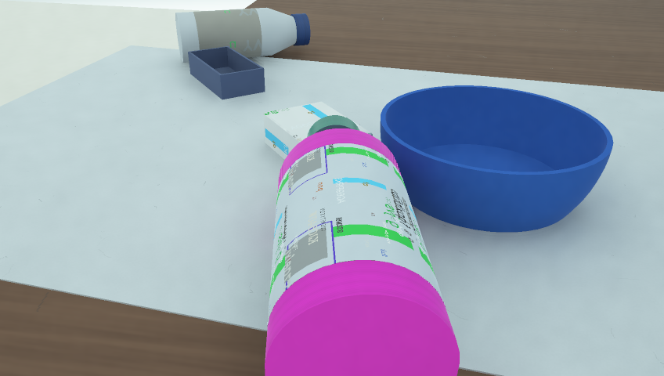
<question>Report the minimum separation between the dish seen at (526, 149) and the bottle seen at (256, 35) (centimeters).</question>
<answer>21.4 centimeters.</answer>
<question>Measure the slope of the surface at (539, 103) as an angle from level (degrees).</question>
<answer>87 deg.</answer>
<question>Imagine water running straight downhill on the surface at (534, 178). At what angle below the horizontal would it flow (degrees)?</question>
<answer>90 deg.</answer>
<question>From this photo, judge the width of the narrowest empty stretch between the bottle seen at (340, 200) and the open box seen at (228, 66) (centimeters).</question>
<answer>15.5 centimeters.</answer>
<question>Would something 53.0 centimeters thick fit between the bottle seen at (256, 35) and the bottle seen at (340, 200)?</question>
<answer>No.</answer>
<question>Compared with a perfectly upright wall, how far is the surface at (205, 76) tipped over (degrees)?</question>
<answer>0 deg.</answer>
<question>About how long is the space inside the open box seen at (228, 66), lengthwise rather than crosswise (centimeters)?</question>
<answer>7.0 centimeters.</answer>
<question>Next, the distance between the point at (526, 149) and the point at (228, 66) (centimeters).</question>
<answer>27.8 centimeters.</answer>
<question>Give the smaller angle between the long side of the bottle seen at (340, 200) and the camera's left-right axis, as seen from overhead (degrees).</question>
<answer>87 deg.</answer>
